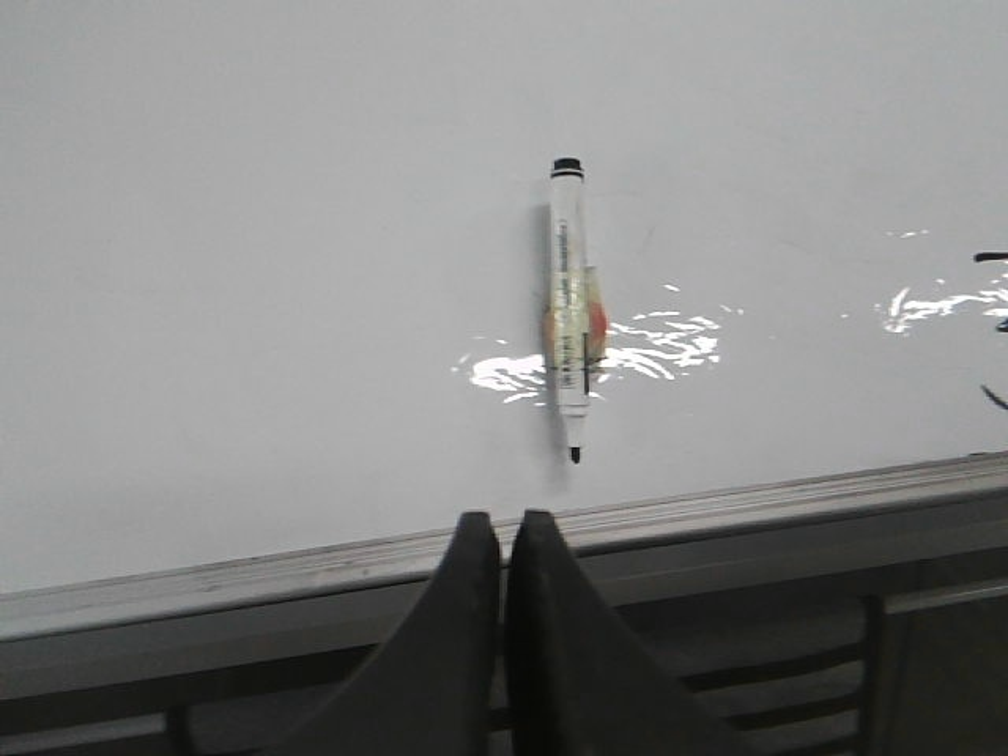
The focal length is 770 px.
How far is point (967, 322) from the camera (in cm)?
38.7
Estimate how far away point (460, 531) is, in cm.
10.3
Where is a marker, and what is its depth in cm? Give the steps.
Location: (569, 260)
Opposite edges: (568, 158), (568, 444)
Span in the image = 444 - 158 = 286 px
True span ≈ 12.8 cm
Depth = focal length × true span / span in the image = 770 × 12.8 / 286 = 34.5 cm
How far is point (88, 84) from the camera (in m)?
0.361
